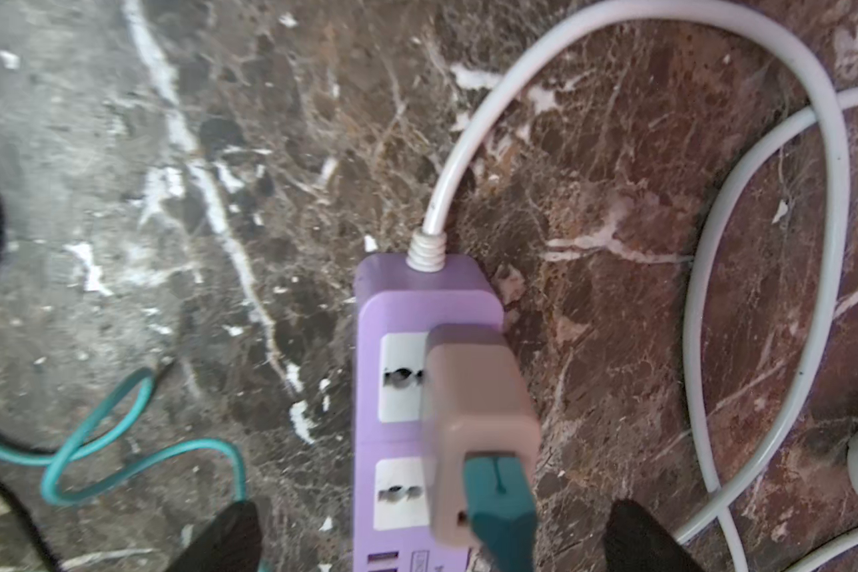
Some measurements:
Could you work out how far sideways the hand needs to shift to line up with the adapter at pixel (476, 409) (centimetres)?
right: 1.1 centimetres

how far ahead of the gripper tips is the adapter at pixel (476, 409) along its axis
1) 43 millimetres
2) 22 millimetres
2

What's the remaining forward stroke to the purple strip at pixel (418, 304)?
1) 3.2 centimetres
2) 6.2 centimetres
2

